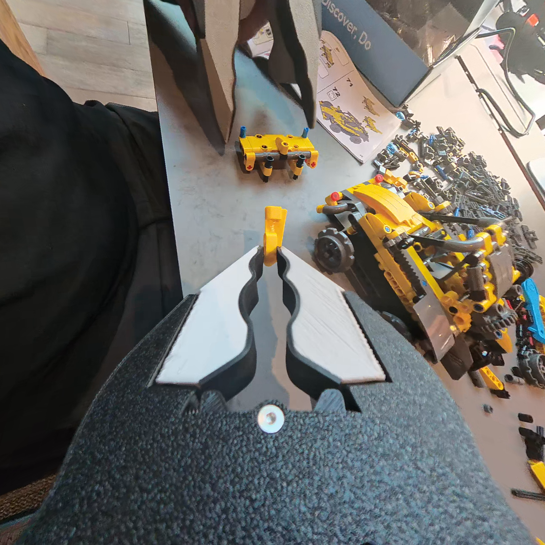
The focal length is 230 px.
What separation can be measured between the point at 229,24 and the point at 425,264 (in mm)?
232

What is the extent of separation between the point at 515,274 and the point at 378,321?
162 millimetres

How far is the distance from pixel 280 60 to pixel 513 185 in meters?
0.429

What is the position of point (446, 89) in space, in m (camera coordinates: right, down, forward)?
(0.314, -0.331, 0.413)

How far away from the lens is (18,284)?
0.135m

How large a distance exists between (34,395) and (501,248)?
14.29 inches

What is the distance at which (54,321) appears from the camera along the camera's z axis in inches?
6.37

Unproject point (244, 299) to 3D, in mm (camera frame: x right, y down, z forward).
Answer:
(-12, 11, 95)

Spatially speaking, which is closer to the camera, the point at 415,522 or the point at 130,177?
the point at 415,522

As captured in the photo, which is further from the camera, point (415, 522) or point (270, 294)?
point (270, 294)

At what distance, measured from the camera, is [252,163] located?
0.207 m

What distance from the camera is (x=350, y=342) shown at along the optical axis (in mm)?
75

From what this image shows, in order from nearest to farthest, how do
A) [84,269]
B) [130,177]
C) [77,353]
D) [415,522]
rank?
[415,522] < [84,269] < [77,353] < [130,177]

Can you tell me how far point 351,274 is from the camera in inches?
8.66

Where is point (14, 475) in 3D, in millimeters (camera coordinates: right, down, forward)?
(-275, 216, 244)

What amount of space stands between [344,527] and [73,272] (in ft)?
0.670

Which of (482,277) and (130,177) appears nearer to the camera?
(482,277)

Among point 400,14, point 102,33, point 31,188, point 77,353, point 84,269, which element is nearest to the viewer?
point 31,188

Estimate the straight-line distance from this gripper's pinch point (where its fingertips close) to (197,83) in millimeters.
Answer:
211

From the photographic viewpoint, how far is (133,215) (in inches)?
9.65

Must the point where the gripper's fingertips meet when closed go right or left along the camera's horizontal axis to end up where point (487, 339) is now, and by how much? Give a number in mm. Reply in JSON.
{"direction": "right", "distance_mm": 166}

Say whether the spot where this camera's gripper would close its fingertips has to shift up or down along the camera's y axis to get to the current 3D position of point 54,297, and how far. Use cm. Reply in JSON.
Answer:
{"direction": "down", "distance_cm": 3.1}

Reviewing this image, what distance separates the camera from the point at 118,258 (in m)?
0.208

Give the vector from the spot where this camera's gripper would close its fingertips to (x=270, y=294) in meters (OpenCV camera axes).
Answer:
(-0.001, 0.032, 0.036)

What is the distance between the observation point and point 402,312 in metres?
0.192

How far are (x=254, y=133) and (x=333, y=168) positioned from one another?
94 millimetres

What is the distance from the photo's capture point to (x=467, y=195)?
1.042 ft
